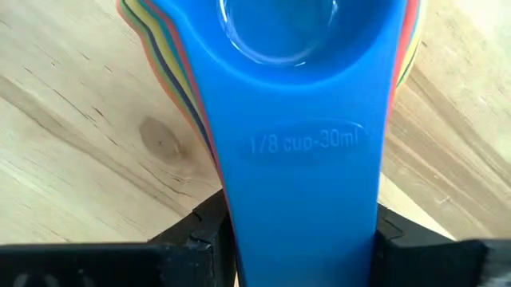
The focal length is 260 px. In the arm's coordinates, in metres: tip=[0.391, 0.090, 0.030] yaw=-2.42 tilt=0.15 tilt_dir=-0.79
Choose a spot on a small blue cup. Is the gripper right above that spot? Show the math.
Small blue cup: at (299, 95)
Going straight down, the gripper lands at: (285, 187)
Offset right in the picture: about -0.002 m
Offset up in the picture: about 0.039 m
Picture right, in the arm's axes = (cos(yaw), sin(yaw)) = (cos(-2.42), sin(-2.42)) = (-0.751, -0.661)
Picture up, in the arm's axes = (-sin(yaw), cos(yaw)) = (0.661, -0.751)
Move = offset right * picture right + offset up * picture up = -0.002 * (-0.751, -0.661) + 0.039 * (0.661, -0.751) = (0.027, -0.028) m
Goal = tip + move = (0.391, 0.090) + (0.027, -0.028) = (0.418, 0.062) m
Distance to move = sqrt(0.027^2 + (-0.028)^2) = 0.039 m
Lined up (within 0.02 m)? 0.039 >= 0.02, so no
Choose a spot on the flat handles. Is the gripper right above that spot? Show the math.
Flat handles: at (303, 208)
Going straight down, the gripper lands at: (285, 187)
Offset right in the picture: about 0.001 m
Offset up in the picture: about 0.011 m (measured parallel to the ground, though from here the point appears below the landing spot)
Picture right, in the arm's axes = (cos(yaw), sin(yaw)) = (cos(-2.42), sin(-2.42)) = (-0.751, -0.661)
Picture up, in the arm's axes = (-sin(yaw), cos(yaw)) = (0.661, -0.751)
Move = offset right * picture right + offset up * picture up = 0.001 * (-0.751, -0.661) + 0.011 * (0.661, -0.751) = (0.007, -0.009) m
Goal = tip + move = (0.391, 0.090) + (0.007, -0.009) = (0.398, 0.081) m
Distance to move = sqrt(0.007^2 + (-0.009)^2) = 0.011 m
Lined up (within 0.02 m)? 0.011 < 0.02, so yes
